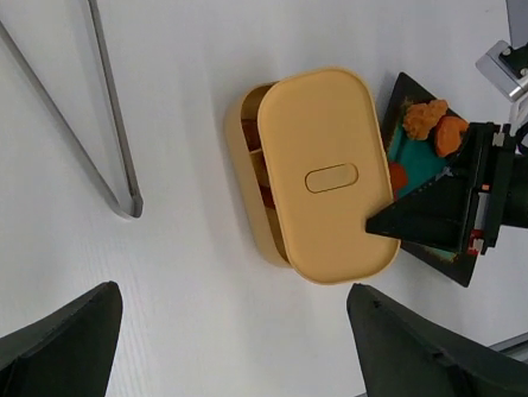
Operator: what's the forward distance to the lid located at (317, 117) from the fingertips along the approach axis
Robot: About 0.269m
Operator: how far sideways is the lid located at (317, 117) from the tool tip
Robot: Right: 0.066m
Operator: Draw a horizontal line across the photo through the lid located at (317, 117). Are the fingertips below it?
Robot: Yes
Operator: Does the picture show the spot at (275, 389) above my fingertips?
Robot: No
